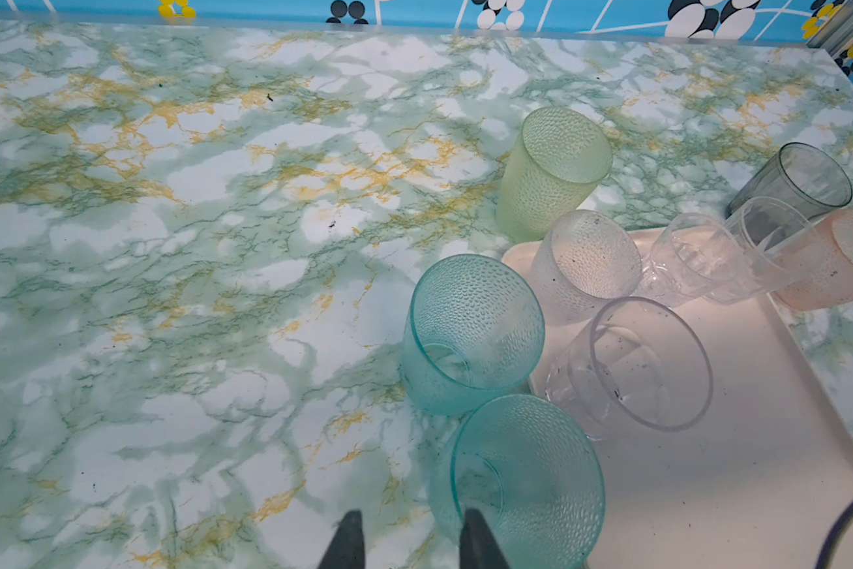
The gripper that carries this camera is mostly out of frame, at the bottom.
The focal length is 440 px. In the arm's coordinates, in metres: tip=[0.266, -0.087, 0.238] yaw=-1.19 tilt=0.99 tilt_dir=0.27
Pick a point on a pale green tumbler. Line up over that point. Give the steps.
Pale green tumbler: at (563, 152)
Going straight down, the gripper lands at: (348, 544)
Error right in the picture ≈ 0.145 m
Error up in the picture ≈ 0.249 m
Picture right, in the arm's axes = (cos(yaw), sin(yaw)) = (cos(-1.19), sin(-1.19)) = (0.372, -0.928)
Picture up, in the arm's axes = (-sin(yaw), cos(yaw)) = (0.928, 0.372)
Move = error right * picture right + error up * picture up = 0.145 * (0.372, -0.928) + 0.249 * (0.928, 0.372) = (0.285, -0.042) m
Target = tip + move = (0.266, -0.087) + (0.285, -0.042) = (0.551, -0.129) m
Distance to move = sqrt(0.285^2 + (-0.042)^2) = 0.288 m
Already lined up (within 0.02 m)? 0.288 >= 0.02, so no
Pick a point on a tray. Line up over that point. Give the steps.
Tray: at (728, 494)
Going straight down, the gripper lands at: (348, 544)
Error right in the picture ≈ 0.294 m
Error up in the picture ≈ 0.029 m
Picture right, in the arm's axes = (cos(yaw), sin(yaw)) = (cos(-1.19), sin(-1.19)) = (0.372, -0.928)
Picture up, in the arm's axes = (-sin(yaw), cos(yaw)) = (0.928, 0.372)
Move = error right * picture right + error up * picture up = 0.294 * (0.372, -0.928) + 0.029 * (0.928, 0.372) = (0.136, -0.262) m
Target = tip + move = (0.266, -0.087) + (0.136, -0.262) = (0.402, -0.349) m
Distance to move = sqrt(0.136^2 + (-0.262)^2) = 0.295 m
Already lined up (within 0.02 m)? 0.295 >= 0.02, so no
